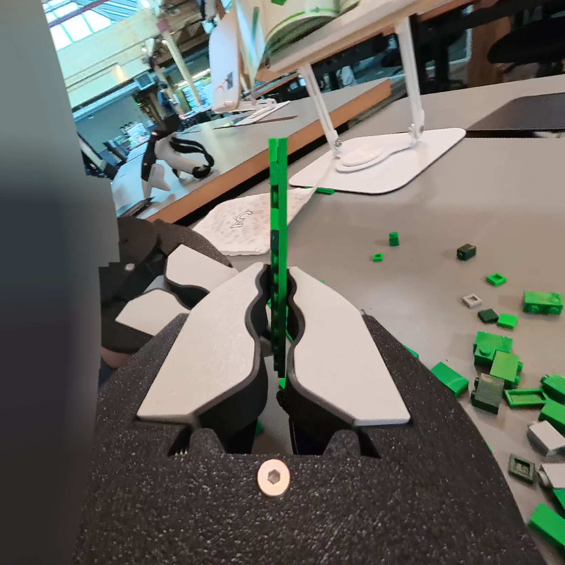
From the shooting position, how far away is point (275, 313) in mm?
119

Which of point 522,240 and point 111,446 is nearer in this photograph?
point 111,446

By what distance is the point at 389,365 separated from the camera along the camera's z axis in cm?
7.6

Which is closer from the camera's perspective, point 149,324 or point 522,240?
point 149,324

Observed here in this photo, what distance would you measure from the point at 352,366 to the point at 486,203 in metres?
0.26

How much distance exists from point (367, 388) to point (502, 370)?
0.12 m

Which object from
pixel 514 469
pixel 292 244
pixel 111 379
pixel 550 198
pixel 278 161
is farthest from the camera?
pixel 292 244

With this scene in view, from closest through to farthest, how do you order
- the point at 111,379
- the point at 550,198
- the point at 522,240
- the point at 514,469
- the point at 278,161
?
the point at 111,379
the point at 278,161
the point at 514,469
the point at 522,240
the point at 550,198

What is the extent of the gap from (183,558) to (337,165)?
1.535 feet

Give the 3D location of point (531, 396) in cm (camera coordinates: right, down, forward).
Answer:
(12.1, 5.5, 13.3)

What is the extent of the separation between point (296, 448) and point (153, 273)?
0.463 ft

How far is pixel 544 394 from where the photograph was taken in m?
0.13

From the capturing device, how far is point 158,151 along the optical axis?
54.5 cm

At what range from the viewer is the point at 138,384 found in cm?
6.9

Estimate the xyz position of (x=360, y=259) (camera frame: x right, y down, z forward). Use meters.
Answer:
(0.074, -0.022, 0.261)

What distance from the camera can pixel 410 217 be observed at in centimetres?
27.8

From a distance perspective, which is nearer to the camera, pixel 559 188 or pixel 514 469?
pixel 514 469

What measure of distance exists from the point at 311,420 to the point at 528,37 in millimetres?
2373

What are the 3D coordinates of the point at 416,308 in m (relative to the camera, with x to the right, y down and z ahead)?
(0.096, 0.018, 0.196)

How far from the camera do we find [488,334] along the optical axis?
15.6 cm

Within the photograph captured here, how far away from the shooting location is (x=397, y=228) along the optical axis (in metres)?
0.27

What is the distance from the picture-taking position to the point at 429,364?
164 millimetres
